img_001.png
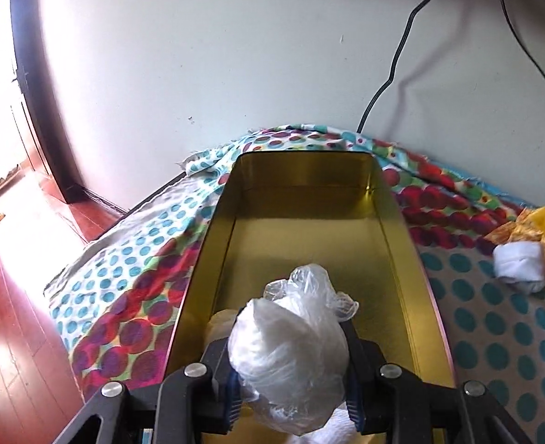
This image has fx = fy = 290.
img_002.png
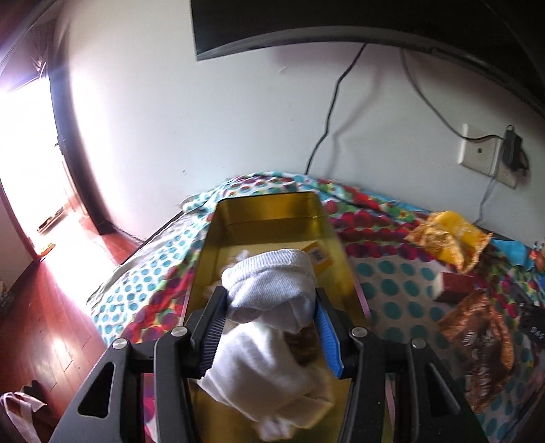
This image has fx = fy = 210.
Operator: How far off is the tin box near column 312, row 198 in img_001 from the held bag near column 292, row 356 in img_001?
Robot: approx 26.2 centimetres
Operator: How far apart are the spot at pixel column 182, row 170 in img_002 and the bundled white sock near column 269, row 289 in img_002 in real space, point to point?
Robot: Somewhere around 65.4 centimetres.
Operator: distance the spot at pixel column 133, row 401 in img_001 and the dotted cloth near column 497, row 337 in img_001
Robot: 25.5 centimetres
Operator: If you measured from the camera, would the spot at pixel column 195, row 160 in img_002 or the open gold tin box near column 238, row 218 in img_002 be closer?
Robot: the open gold tin box near column 238, row 218 in img_002
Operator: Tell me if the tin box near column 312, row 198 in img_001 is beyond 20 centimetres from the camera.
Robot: yes
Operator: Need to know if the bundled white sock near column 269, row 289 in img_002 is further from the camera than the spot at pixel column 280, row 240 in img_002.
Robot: no
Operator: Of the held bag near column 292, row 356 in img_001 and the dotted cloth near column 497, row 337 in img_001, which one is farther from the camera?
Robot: Probably the dotted cloth.
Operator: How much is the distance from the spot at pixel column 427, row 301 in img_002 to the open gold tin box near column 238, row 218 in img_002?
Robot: The distance is about 30.8 centimetres.
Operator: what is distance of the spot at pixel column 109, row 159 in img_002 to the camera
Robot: It's 86.4 centimetres away.
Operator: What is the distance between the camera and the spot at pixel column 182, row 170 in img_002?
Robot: About 63.8 centimetres from the camera.
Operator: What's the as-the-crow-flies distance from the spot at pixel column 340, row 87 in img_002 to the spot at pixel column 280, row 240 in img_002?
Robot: My estimate is 30.7 centimetres.
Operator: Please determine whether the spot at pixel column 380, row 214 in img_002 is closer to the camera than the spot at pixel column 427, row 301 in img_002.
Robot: no
